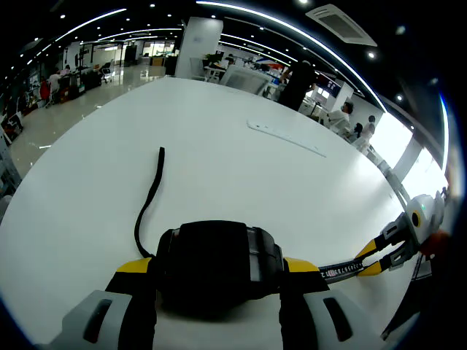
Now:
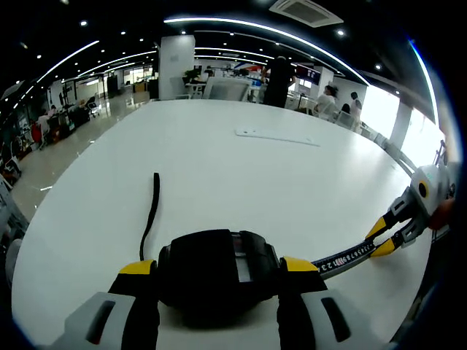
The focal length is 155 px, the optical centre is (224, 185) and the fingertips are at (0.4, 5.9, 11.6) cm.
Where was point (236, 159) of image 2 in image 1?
[244, 151]
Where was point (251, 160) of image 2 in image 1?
[258, 154]
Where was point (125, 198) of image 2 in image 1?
[127, 168]
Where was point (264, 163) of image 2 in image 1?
[270, 161]
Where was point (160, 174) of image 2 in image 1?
[165, 149]
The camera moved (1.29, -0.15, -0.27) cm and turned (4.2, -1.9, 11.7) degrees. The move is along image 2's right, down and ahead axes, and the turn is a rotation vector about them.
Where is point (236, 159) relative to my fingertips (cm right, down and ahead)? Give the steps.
In image 1: (244, 151)
Lens distortion: small
Without the rotation = (244, 151) rotated by (-4.2, 1.9, -11.7) degrees = (243, 159)
Parallax in x = 243 - 236 = 7 px, too small to triangulate
Depth ~ 30.1 cm
Right of the camera = (x - centre x) * depth / focal length = (236 - 224) * 30.1 / 155 = 2.3 cm
Down from the camera = (y - centre y) * depth / focal length = (159 - 185) * 30.1 / 155 = -5.0 cm
From the fingertips = (right, down, depth) - fingertips = (2.3, -5.0, 30.1) - (0.4, 5.9, 11.6) = (1.9, -10.9, 18.5) cm
Would closing now pinch that exact spot? no
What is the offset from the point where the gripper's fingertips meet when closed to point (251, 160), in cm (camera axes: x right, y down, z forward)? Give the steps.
In image 1: (258, 154)
Lens distortion: small
Without the rotation = (258, 154) rotated by (-4.2, 1.9, -11.7) degrees = (257, 159)
Parallax in x = 257 - 251 = 6 px, too small to triangulate
Depth ~ 30.3 cm
Right of the camera = (x - centre x) * depth / focal length = (251 - 224) * 30.3 / 155 = 5.3 cm
Down from the camera = (y - centre y) * depth / focal length = (160 - 185) * 30.3 / 155 = -4.9 cm
From the fingertips = (right, down, depth) - fingertips = (5.3, -4.9, 30.3) - (0.4, 5.9, 11.6) = (4.9, -10.8, 18.7) cm
Would closing now pinch that exact spot? no
